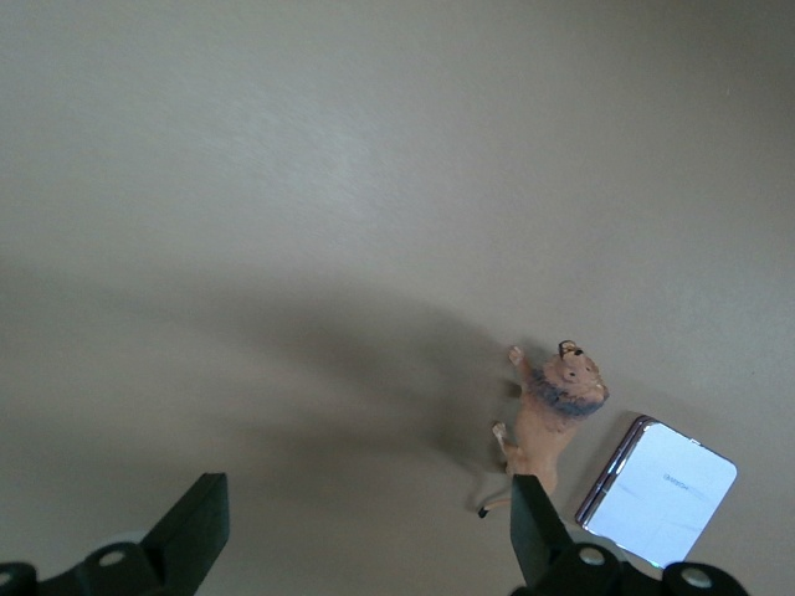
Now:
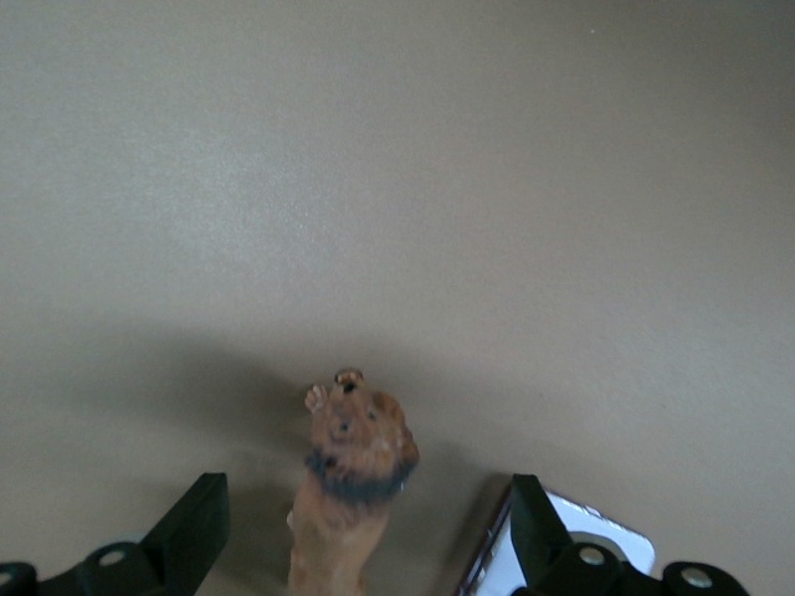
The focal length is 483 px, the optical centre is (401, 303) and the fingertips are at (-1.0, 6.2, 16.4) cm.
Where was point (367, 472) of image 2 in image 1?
[590, 399]
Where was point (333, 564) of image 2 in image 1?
[547, 453]
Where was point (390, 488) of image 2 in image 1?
[593, 411]
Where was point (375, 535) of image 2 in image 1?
[569, 439]
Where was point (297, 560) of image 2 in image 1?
[518, 451]
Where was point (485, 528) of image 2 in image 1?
[615, 448]
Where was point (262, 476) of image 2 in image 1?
[467, 402]
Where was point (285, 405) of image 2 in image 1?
[494, 357]
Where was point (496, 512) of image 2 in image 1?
[624, 437]
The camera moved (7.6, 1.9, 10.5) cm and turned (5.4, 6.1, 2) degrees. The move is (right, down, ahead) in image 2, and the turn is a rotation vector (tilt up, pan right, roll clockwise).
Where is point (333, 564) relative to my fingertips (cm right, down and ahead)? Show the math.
Match in image 1: (547, 453)
Lens distortion: small
Without the rotation = (547, 453) rotated by (-5.4, -6.1, -2) degrees = (502, 495)
Shift in x = 502 - 333 = 169 px
Pixels from centre = 502 - 401 = 101 px
Depth = (focal length * move right - pixels from centre * move ahead) / shift = (483 * 7.6 - 101 * 10.5) / 169 = (3670.8 - 1060.5) / 169 = 2610.3 / 169 = 15.4 cm
Right of the camera = (x - centre x) * depth / focal length = (333 - 401) * 15.4 / 483 = -2.2 cm
Down from the camera = (y - centre y) * depth / focal length = (564 - 303) * 15.4 / 483 = 8.3 cm
Offset = (right, down, depth) - fingertips = (-2.2, 8.3, 15.4) - (-1.0, 6.2, 16.4) = (-1.2, 2.1, -1.0) cm
Is that point where the fingertips would close? no
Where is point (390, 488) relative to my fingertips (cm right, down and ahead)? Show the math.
Match in image 1: (593, 411)
Lens distortion: small
Without the rotation = (593, 411) rotated by (-5.4, -6.1, -2) degrees = (544, 449)
Shift in x = 544 - 390 = 154 px
Pixels from centre = 544 - 401 = 143 px
Depth = (focal length * move right - pixels from centre * move ahead) / shift = (483 * 7.6 - 143 * 10.5) / 154 = (3670.8 - 1501.5) / 154 = 2169.3 / 154 = 14.1 cm
Right of the camera = (x - centre x) * depth / focal length = (390 - 401) * 14.1 / 483 = -0.3 cm
Down from the camera = (y - centre y) * depth / focal length = (488 - 303) * 14.1 / 483 = 5.4 cm
Offset = (right, down, depth) - fingertips = (-0.3, 5.4, 14.1) - (-1.0, 6.2, 16.4) = (0.7, -0.8, -2.3) cm
Is that point where the fingertips would close? yes
